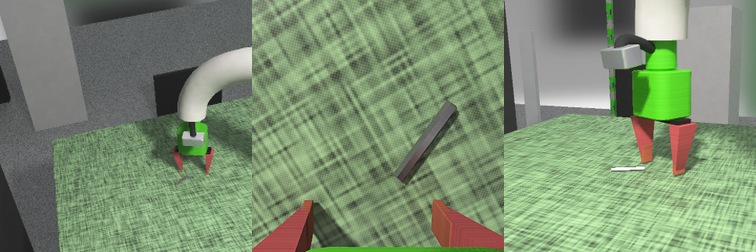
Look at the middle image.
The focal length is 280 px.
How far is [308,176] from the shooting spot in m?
0.146

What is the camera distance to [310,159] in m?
0.145

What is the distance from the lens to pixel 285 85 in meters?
0.138

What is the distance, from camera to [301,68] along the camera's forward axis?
13.7 cm

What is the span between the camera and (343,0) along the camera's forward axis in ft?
0.443

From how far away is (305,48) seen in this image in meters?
0.136
